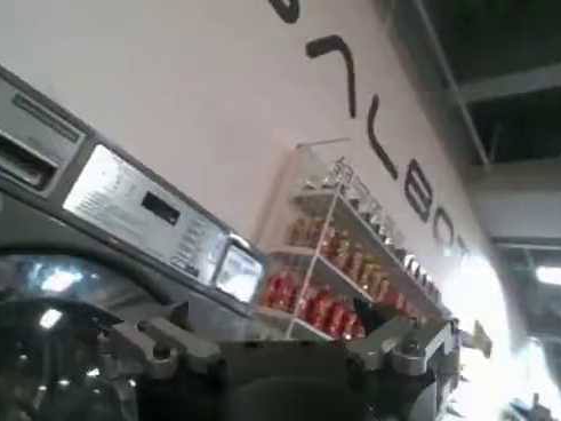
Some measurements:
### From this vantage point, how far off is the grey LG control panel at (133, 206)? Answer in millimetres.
Around 583 millimetres.

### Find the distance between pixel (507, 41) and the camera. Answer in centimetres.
About 376.9 centimetres from the camera.

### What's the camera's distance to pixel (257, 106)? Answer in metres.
About 2.061 metres from the camera.

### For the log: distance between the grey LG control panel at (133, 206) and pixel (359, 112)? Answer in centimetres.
~258.8 centimetres

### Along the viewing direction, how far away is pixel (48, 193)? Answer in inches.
Its depth is about 19.4 inches.

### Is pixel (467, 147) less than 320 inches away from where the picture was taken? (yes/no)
yes

